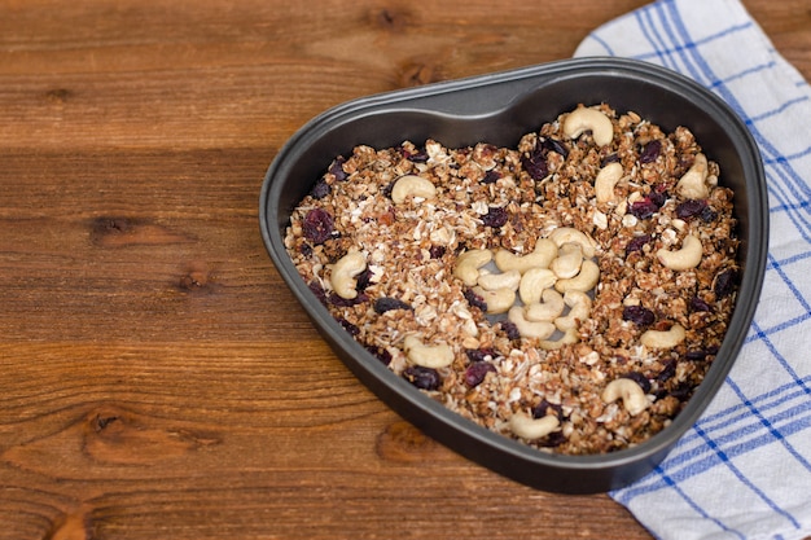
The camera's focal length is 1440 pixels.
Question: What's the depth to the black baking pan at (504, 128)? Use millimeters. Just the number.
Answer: 714

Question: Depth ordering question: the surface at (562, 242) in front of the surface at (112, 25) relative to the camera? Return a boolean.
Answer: true

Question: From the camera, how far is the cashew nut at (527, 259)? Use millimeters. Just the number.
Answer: 679

